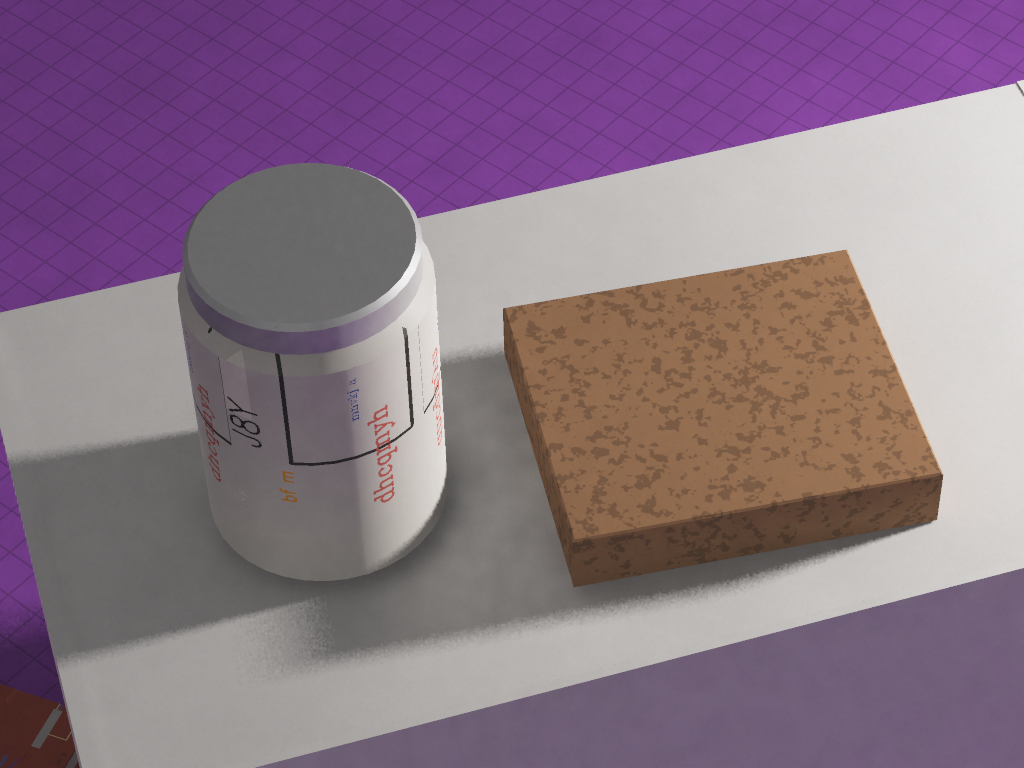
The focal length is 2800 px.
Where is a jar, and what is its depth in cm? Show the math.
Pixel: (315, 370)
Endpoints: (299, 163), (324, 580)
Size in the image = √((324 - 299)² + (580 - 163)²) = 418 px
Physical size ≈ 15.4 cm
Depth = focal length · physical size / size in the image = 2800 · 15.4 / 418 = 103.2 cm
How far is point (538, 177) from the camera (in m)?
1.877
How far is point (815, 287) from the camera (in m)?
1.088
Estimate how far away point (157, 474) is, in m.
1.066
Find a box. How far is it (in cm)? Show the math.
Pixel: (717, 417)
Endpoints: (533, 448), (902, 380)
Size in the image = √((902 - 533)² + (448 - 380)²) = 375 px
Physical size ≈ 14.1 cm
Depth = focal length · physical size / size in the image = 2800 · 14.1 / 375 = 105.3 cm
